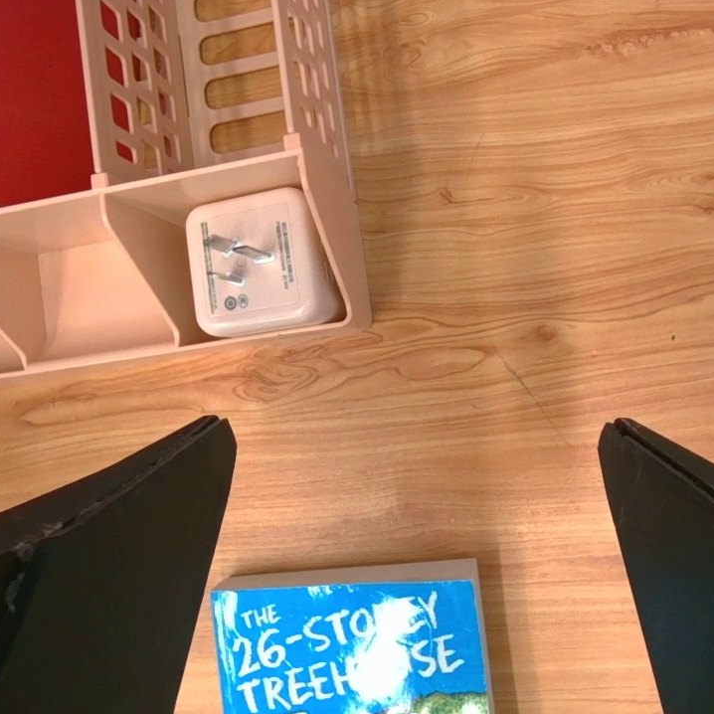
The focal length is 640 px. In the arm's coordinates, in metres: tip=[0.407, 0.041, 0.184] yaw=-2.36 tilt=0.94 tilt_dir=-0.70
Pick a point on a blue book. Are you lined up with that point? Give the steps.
Blue book: pixel (354, 654)
Spot straight below the gripper: (462, 408)
Error right in the picture: about -0.049 m
Error up in the picture: about -0.112 m
Picture right, in the arm's axes = (cos(yaw), sin(yaw)) = (cos(-2.36), sin(-2.36)) = (-0.710, -0.704)
Picture up, in the arm's axes = (-sin(yaw), cos(yaw)) = (0.704, -0.710)
Move = error right * picture right + error up * picture up = -0.049 * (-0.710, -0.704) + (-0.112) * (0.704, -0.710) = (-0.044, 0.114) m
New position = tip + move = (0.407, 0.041) + (-0.044, 0.114) = (0.363, 0.155) m
Length of the move = sqrt((-0.044)^2 + 0.114^2) = 0.122 m
Lined up (within 0.02 m)? 0.122 >= 0.02, so no
